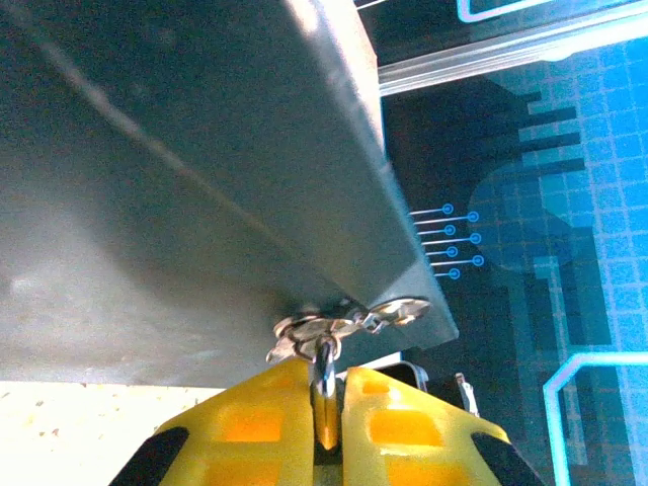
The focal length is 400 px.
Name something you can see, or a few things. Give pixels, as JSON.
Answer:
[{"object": "metal hasp", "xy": [334, 326]}]

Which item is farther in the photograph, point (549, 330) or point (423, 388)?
point (549, 330)

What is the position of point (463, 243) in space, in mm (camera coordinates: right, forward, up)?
(231, 652, -2)

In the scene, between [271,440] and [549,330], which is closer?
[271,440]

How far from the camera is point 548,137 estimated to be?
2.065 feet

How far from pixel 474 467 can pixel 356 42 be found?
23.02 inches

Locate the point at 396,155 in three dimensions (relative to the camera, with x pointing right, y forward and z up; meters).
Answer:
(0.131, 0.715, 0.158)

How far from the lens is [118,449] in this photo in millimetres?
130

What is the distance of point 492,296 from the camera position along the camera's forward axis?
2.046 feet

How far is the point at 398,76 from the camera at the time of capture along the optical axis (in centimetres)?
70.0

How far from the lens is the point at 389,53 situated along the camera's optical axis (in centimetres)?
67.7

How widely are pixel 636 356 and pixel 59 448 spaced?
67.8 cm

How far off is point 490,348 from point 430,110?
16.46 inches

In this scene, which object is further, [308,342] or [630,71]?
[630,71]

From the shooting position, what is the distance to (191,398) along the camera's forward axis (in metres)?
0.166

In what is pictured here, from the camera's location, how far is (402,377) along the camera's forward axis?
0.670 feet

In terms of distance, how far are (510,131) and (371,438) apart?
27.43 inches

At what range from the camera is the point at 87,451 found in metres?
0.120
